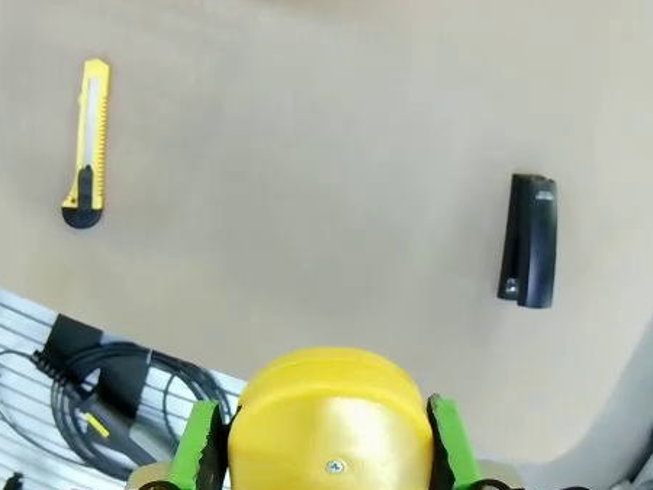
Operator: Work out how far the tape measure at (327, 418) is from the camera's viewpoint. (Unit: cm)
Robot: 11.7 cm.
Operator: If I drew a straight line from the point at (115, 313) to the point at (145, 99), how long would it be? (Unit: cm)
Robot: 19.4 cm.
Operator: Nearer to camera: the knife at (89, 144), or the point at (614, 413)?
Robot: The knife at (89, 144).
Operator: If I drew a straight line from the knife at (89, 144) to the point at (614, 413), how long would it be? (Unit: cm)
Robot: 186.0 cm.
